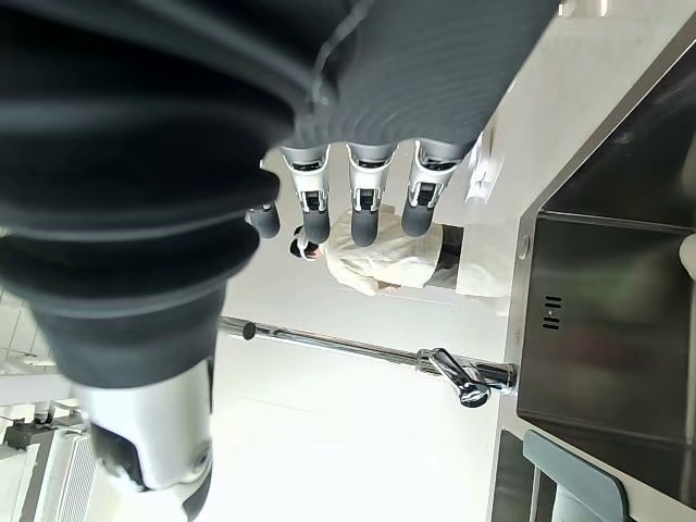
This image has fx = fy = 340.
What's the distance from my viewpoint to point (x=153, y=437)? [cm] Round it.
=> 6 centimetres
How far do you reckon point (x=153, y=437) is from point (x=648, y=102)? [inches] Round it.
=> 15 inches
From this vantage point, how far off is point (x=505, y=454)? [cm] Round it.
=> 50 centimetres
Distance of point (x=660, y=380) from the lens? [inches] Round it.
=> 17 inches
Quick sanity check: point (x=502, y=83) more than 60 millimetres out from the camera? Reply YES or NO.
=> YES
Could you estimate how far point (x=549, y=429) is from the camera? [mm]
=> 418 millimetres
